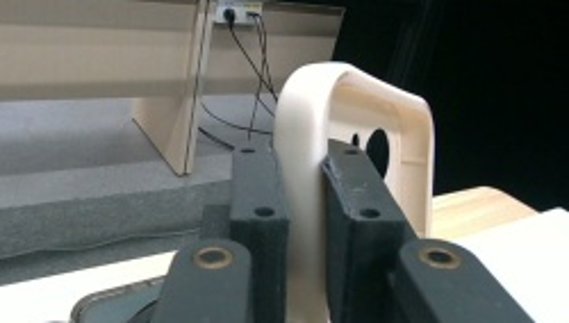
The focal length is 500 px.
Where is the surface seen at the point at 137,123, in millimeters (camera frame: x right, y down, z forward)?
(-652, -166, 2147)

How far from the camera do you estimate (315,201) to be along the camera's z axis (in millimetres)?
100

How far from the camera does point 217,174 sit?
1.905m

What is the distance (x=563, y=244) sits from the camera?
577 millimetres

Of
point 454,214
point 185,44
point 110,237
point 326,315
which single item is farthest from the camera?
point 185,44

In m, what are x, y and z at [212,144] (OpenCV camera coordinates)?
(-0.311, -0.074, 2.109)

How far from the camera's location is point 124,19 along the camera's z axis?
144.8 centimetres

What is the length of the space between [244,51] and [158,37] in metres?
0.297

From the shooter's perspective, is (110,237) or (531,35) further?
(110,237)

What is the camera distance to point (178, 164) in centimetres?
182.7

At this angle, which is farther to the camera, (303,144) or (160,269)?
(160,269)

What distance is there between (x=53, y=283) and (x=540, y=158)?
3.832 ft

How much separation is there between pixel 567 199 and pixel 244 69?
104.8 cm

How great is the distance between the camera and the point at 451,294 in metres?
0.065

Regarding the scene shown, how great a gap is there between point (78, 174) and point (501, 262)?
1.538m

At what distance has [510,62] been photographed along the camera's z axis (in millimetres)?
1266

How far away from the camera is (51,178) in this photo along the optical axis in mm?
1669

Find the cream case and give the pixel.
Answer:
[365, 117]
